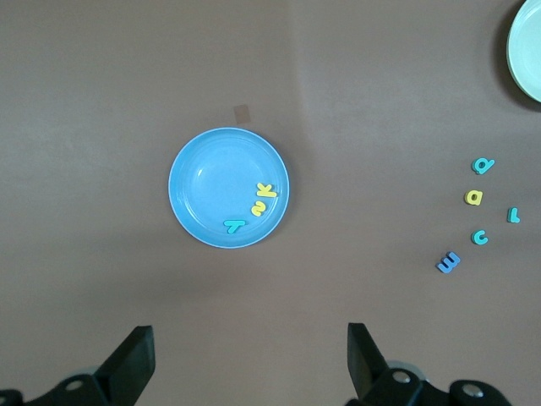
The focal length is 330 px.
Does the blue plate at (228, 165) stay within the width that fits between gripper fingers opened to 10 centimeters? (yes/no) -> No.
The yellow d-shaped letter is the target. Which way does the blue plate at (228, 165) have to move in the image to reach it, right or left? -> Right.
